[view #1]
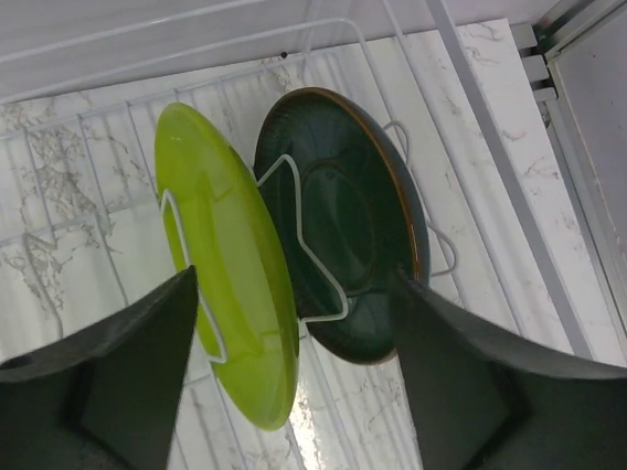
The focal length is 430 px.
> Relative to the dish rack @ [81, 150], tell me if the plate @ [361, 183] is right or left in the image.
Right
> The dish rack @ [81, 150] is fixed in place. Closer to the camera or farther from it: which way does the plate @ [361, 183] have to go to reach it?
Farther
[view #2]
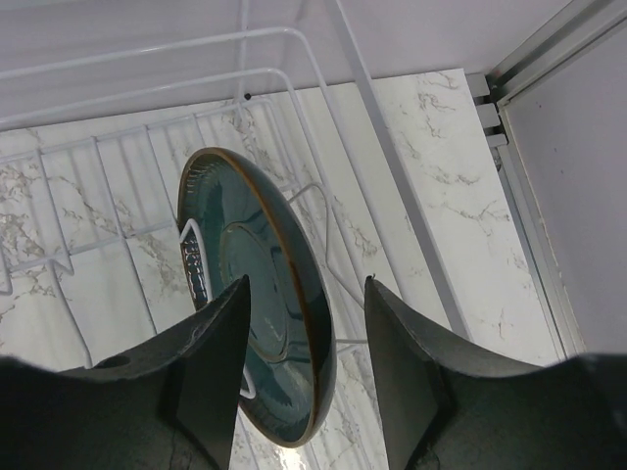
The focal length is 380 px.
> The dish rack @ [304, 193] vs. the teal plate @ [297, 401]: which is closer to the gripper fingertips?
The teal plate
